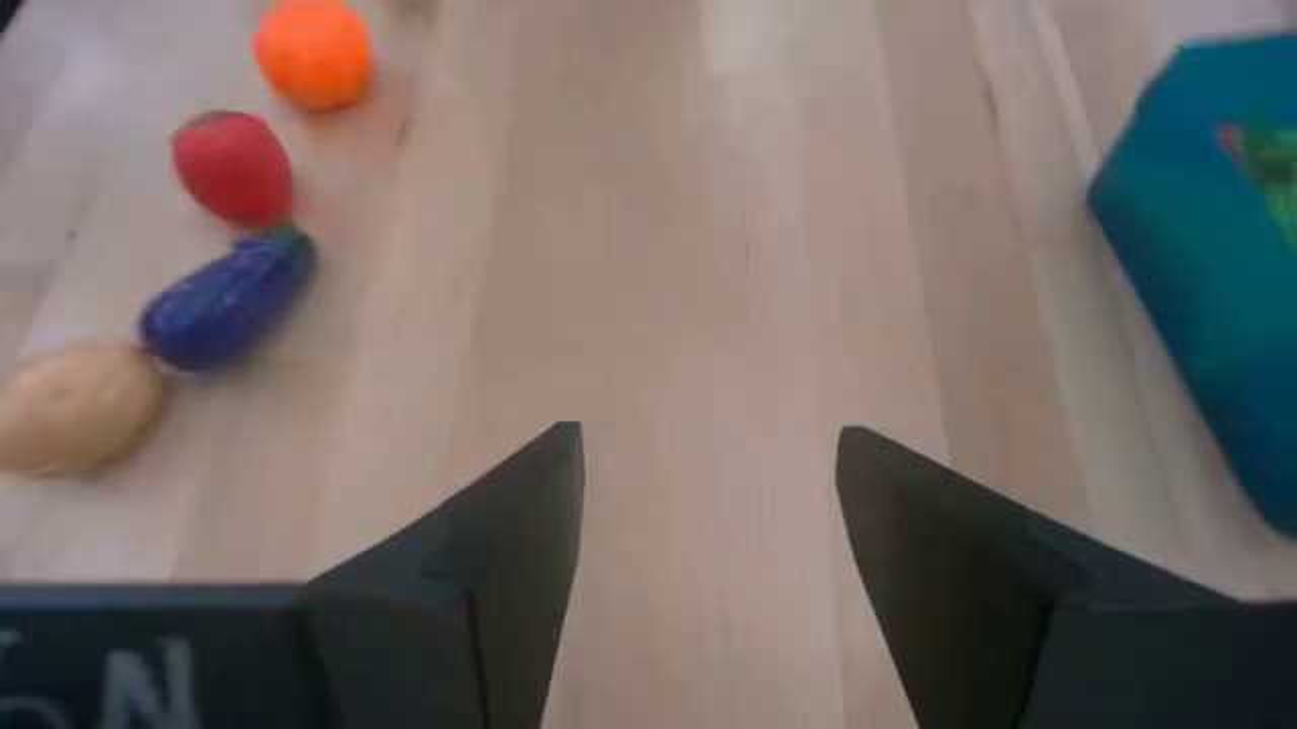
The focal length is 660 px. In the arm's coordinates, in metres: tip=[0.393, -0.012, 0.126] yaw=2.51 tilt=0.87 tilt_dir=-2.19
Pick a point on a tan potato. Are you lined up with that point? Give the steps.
Tan potato: pixel (84, 395)
Spot straight below the gripper: (682, 607)
Gap right in the picture ≈ -0.208 m
Gap up in the picture ≈ 0.064 m
Picture right, in the arm's axes = (cos(yaw), sin(yaw)) = (cos(2.51), sin(2.51)) = (-0.807, 0.590)
Picture up, in the arm's axes = (-sin(yaw), cos(yaw)) = (-0.590, -0.807)
Move = gap right × picture right + gap up × picture up = -0.208 × (-0.807, 0.590) + 0.064 × (-0.590, -0.807) = (0.130, -0.174) m
Goal = tip + move = (0.393, -0.012) + (0.130, -0.174) = (0.523, -0.186) m
Length of the move = √(0.130² + (-0.174)²) = 0.217 m
Lined up (within 0.02 m)? 0.217 ≥ 0.02, so no
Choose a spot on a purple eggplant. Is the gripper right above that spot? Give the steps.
Purple eggplant: pixel (209, 316)
Spot straight below the gripper: (682, 607)
Gap right in the picture ≈ -0.175 m
Gap up in the picture ≈ 0.096 m
Picture right, in the arm's axes = (cos(yaw), sin(yaw)) = (cos(2.51), sin(2.51)) = (-0.807, 0.590)
Picture up, in the arm's axes = (-sin(yaw), cos(yaw)) = (-0.590, -0.807)
Move = gap right × picture right + gap up × picture up = -0.175 × (-0.807, 0.590) + 0.096 × (-0.590, -0.807) = (0.085, -0.181) m
Goal = tip + move = (0.393, -0.012) + (0.085, -0.181) = (0.478, -0.193) m
Length of the move = √(0.085² + (-0.181)²) = 0.200 m
Lined up (within 0.02 m)? 0.200 ≥ 0.02, so no
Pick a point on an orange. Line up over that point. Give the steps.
Orange: pixel (313, 39)
Spot straight below the gripper: (682, 607)
Gap right in the picture ≈ -0.165 m
Gap up in the picture ≈ 0.239 m
Picture right, in the arm's axes = (cos(yaw), sin(yaw)) = (cos(2.51), sin(2.51)) = (-0.807, 0.590)
Picture up, in the arm's axes = (-sin(yaw), cos(yaw)) = (-0.590, -0.807)
Move = gap right × picture right + gap up × picture up = -0.165 × (-0.807, 0.590) + 0.239 × (-0.590, -0.807) = (-0.008, -0.290) m
Goal = tip + move = (0.393, -0.012) + (-0.008, -0.290) = (0.385, -0.302) m
Length of the move = √((-0.008)² + (-0.290)²) = 0.290 m
Lined up to begin with (within 0.02 m)? 0.290 ≥ 0.02, so no
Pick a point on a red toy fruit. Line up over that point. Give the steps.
Red toy fruit: pixel (227, 150)
Spot straight below the gripper: (682, 607)
Gap right in the picture ≈ -0.182 m
Gap up in the picture ≈ 0.167 m
Picture right, in the arm's axes = (cos(yaw), sin(yaw)) = (cos(2.51), sin(2.51)) = (-0.807, 0.590)
Picture up, in the arm's axes = (-sin(yaw), cos(yaw)) = (-0.590, -0.807)
Move = gap right × picture right + gap up × picture up = -0.182 × (-0.807, 0.590) + 0.167 × (-0.590, -0.807) = (0.048, -0.242) m
Goal = tip + move = (0.393, -0.012) + (0.048, -0.242) = (0.441, -0.254) m
Length of the move = √(0.048² + (-0.242)²) = 0.247 m
Lined up to begin with (within 0.02 m)? 0.247 ≥ 0.02, so no
